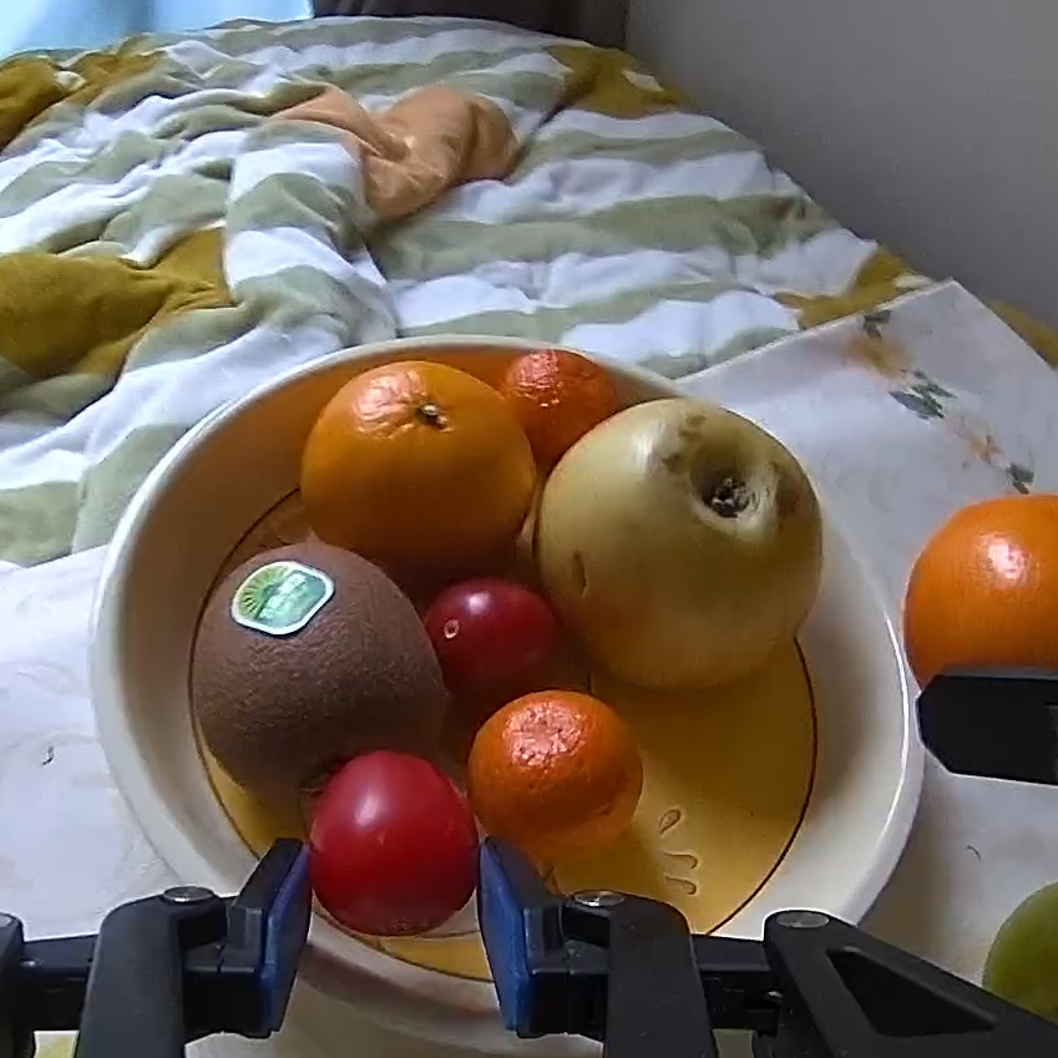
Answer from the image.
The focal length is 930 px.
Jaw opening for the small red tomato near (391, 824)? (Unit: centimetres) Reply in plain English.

The estimated width of the small red tomato near (391, 824) is 2.6 cm.

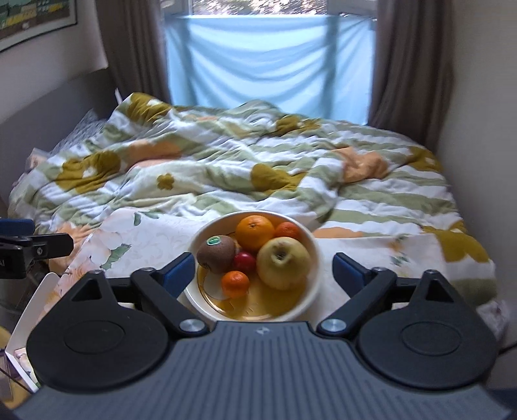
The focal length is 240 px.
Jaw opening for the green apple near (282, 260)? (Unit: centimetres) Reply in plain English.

The estimated width of the green apple near (282, 260) is 6.8 cm.

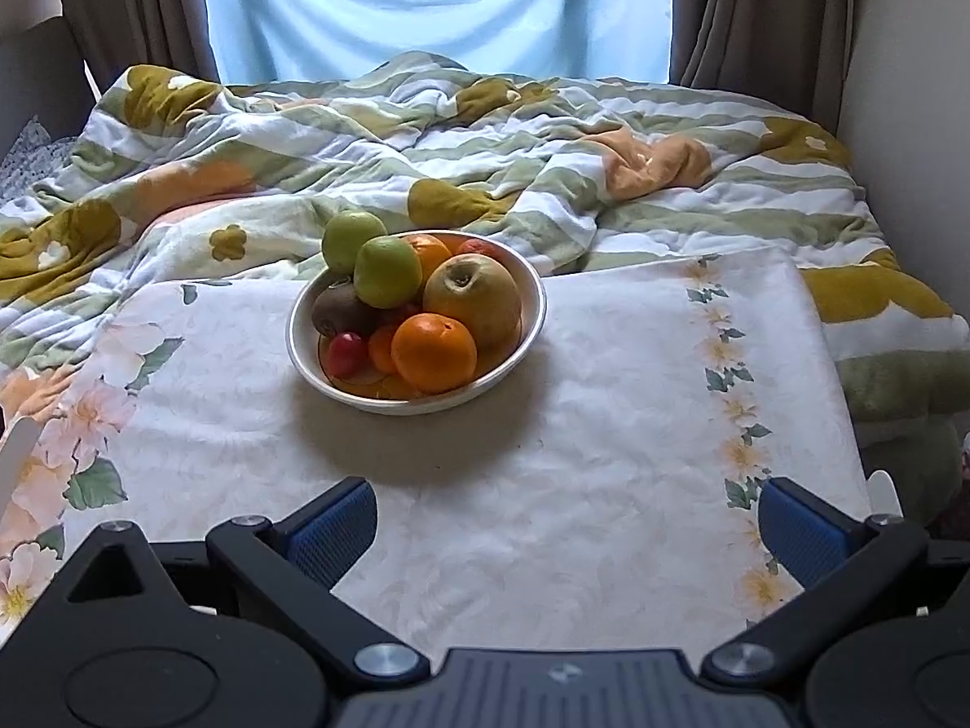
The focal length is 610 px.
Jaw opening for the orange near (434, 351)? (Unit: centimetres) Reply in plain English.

The estimated width of the orange near (434, 351) is 5.5 cm.

